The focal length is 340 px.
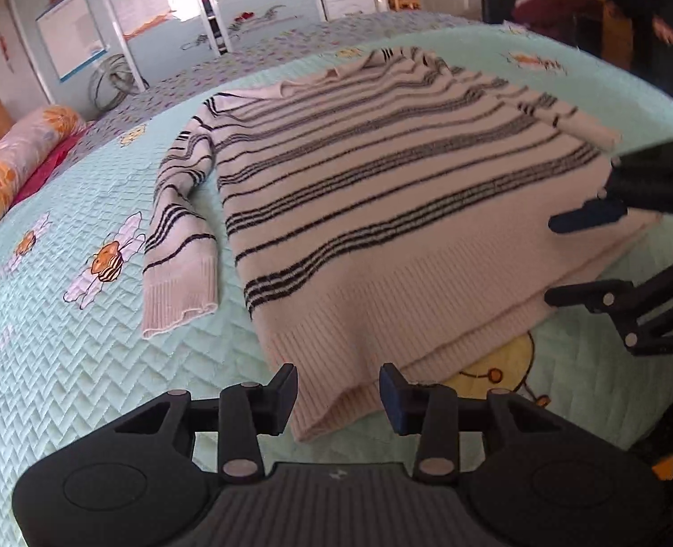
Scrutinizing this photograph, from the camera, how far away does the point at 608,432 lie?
0.404 feet

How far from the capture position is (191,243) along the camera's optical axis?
278mm

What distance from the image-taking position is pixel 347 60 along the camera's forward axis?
2.148 ft

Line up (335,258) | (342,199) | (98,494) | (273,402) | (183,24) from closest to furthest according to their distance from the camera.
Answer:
(98,494), (273,402), (335,258), (342,199), (183,24)

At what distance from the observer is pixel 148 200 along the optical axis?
1.321 feet

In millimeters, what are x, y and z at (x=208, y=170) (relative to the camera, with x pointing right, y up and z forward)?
(-161, 131, 386)

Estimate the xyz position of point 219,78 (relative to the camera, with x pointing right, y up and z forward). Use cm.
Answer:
(-35.9, 60.4, 85.7)

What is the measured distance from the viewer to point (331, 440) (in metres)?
0.161

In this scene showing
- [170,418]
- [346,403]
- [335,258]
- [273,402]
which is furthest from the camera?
[335,258]

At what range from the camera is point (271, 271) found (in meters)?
0.232

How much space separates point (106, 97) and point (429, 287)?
2616mm

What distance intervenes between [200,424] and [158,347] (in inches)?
6.90

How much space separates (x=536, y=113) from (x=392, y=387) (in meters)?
0.401

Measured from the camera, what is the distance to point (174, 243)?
0.285 meters

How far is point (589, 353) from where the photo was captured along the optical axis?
15.5 cm

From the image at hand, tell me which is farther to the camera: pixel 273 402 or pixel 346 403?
pixel 346 403

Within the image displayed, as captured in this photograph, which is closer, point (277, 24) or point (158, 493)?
point (158, 493)

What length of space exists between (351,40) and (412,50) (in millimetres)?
497

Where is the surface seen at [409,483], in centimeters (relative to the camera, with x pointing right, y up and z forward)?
(1.4, -4.0, 5.4)

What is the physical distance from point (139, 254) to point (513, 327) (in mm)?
362

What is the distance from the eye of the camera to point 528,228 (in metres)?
0.216

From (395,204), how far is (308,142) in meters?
0.163

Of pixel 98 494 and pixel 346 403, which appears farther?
pixel 346 403
